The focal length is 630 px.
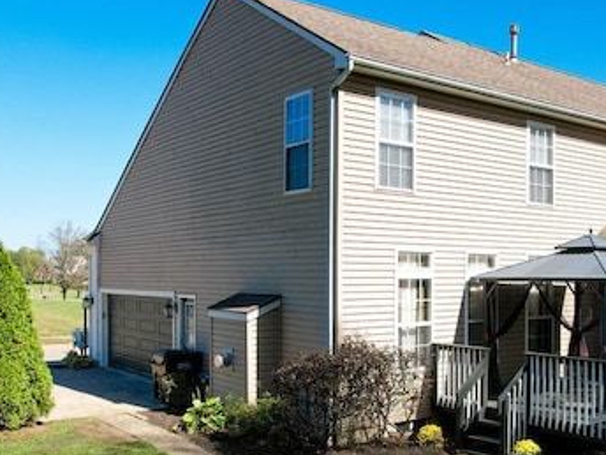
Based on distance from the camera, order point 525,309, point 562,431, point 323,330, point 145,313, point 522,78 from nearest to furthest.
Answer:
1. point 562,431
2. point 323,330
3. point 525,309
4. point 522,78
5. point 145,313

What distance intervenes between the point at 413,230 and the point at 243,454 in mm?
4348

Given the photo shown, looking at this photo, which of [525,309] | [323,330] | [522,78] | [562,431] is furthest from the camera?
[522,78]

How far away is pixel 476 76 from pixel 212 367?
7.09 m

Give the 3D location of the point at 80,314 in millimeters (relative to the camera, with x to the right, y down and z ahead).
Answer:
(-13267, 5360, 40194)

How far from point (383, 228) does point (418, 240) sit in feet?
2.46

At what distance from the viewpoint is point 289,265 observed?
1056cm

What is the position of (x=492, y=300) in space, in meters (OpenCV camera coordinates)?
(3.33, 1.28, 10.68)

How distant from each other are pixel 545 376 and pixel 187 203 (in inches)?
336

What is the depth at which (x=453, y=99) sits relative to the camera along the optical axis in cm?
1081

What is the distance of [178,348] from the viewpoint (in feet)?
46.5

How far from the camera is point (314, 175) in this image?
1011 centimetres

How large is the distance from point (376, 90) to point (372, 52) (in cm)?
60

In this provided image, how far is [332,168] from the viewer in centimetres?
965

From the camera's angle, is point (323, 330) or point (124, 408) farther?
point (124, 408)

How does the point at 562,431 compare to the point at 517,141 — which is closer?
the point at 562,431

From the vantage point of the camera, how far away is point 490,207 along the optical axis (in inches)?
444

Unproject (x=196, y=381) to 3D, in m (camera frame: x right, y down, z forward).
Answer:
(-2.02, 2.98, 12.38)

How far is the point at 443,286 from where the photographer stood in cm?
1053

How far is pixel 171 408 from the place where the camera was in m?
12.2

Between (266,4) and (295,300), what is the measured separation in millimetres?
5323

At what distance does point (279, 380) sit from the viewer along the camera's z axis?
29.6 ft

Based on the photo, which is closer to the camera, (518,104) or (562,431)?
(562,431)
